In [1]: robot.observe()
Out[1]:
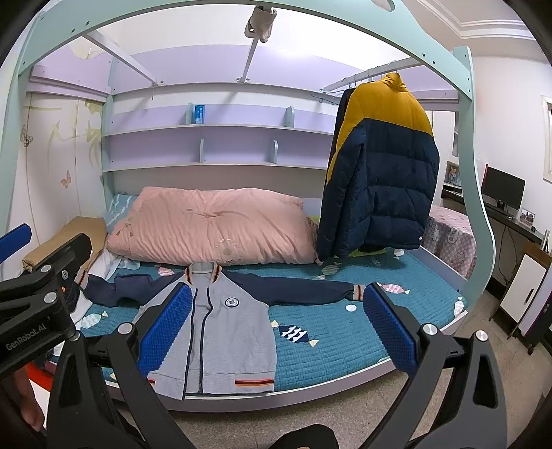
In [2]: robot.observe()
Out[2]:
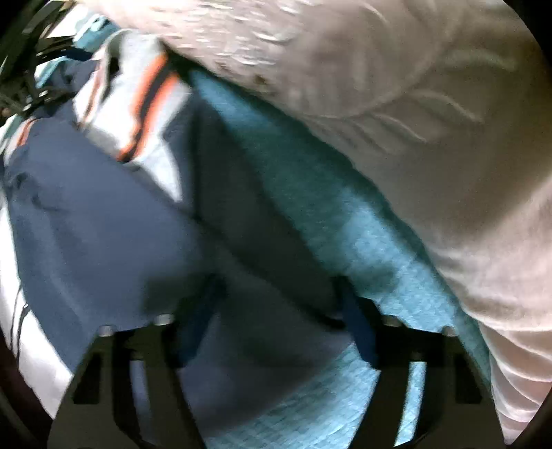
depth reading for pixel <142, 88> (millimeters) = 107
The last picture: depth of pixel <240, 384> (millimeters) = 86
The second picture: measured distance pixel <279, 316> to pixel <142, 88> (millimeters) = 172
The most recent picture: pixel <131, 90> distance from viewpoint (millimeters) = 105
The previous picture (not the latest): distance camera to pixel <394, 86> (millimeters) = 619
